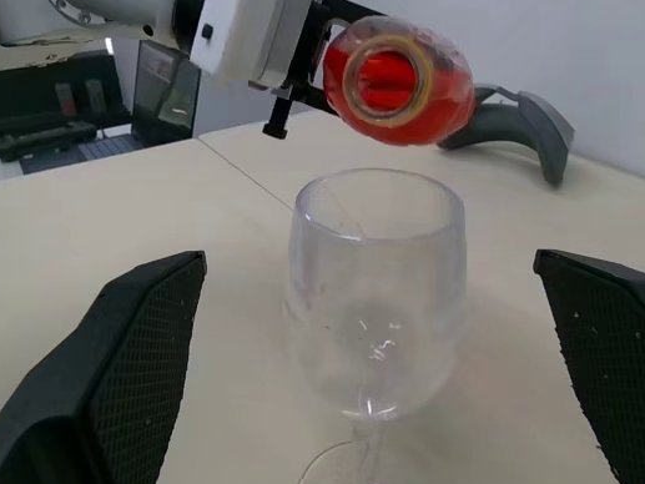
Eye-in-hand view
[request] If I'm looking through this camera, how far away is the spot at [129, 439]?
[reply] 6.7 cm
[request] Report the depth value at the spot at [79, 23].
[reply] 22.5 cm
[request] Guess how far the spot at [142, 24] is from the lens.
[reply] 22.4 cm
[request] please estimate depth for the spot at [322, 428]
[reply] 28.9 cm
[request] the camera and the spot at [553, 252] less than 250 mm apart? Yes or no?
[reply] Yes
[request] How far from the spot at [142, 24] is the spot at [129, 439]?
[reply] 21.2 cm
